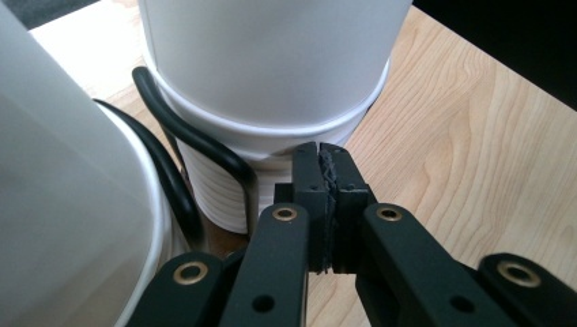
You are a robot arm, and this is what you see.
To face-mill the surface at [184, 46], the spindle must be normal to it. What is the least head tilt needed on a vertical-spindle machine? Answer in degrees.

83

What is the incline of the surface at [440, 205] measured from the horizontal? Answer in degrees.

0

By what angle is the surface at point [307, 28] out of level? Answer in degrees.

80

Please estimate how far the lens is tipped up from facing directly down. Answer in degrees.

28

